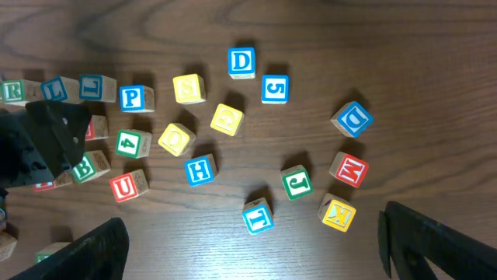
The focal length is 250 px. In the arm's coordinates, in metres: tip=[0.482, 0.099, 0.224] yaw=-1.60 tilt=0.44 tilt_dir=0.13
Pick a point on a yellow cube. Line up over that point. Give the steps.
Yellow cube: at (228, 117)
Going straight down, the gripper lands at: (260, 167)
Offset right in the picture: about -0.037 m
Offset up in the picture: about 0.061 m
Picture right, in the arm's axes = (cos(yaw), sin(yaw)) = (cos(-1.60), sin(-1.60)) = (-0.029, -1.000)
Picture up, in the arm's axes = (-sin(yaw), cos(yaw)) = (1.000, -0.029)
Move = offset right * picture right + offset up * picture up = -0.037 * (-0.029, -1.000) + 0.061 * (1.000, -0.029) = (0.062, 0.035) m
New position = tip + move = (0.482, 0.099) + (0.062, 0.035) = (0.544, 0.134) m
Length of the move = sqrt(0.062^2 + 0.035^2) = 0.071 m
Lined up before moving (within 0.02 m)? 0.071 >= 0.02, so no
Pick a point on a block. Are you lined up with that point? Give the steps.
Block: at (351, 120)
Going straight down, the gripper lands at: (260, 167)
Offset right in the picture: about 0.102 m
Offset up in the picture: about 0.058 m
Picture right, in the arm's axes = (cos(yaw), sin(yaw)) = (cos(-1.60), sin(-1.60)) = (-0.029, -1.000)
Picture up, in the arm's axes = (-sin(yaw), cos(yaw)) = (1.000, -0.029)
Move = offset right * picture right + offset up * picture up = 0.102 * (-0.029, -1.000) + 0.058 * (1.000, -0.029) = (0.055, -0.104) m
New position = tip + move = (0.482, 0.099) + (0.055, -0.104) = (0.537, -0.005) m
Length of the move = sqrt(0.055^2 + (-0.104)^2) = 0.118 m
Lined up (within 0.02 m)? 0.118 >= 0.02, so no
